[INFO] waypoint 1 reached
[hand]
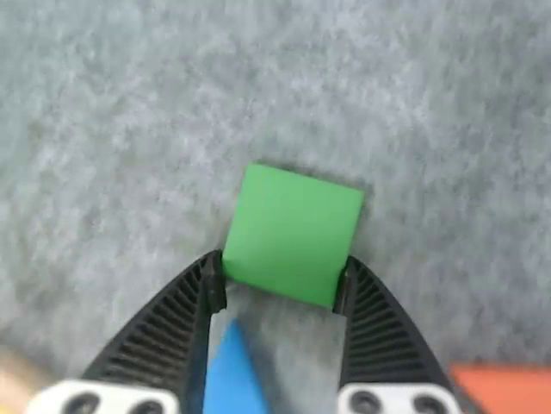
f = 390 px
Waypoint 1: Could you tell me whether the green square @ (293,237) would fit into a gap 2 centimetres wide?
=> No
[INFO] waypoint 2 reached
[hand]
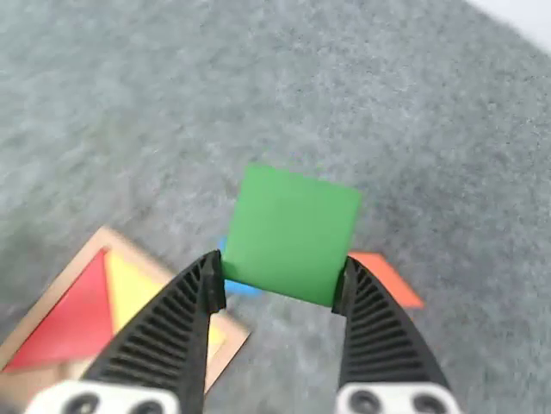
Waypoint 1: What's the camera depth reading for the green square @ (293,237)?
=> 11.4 centimetres
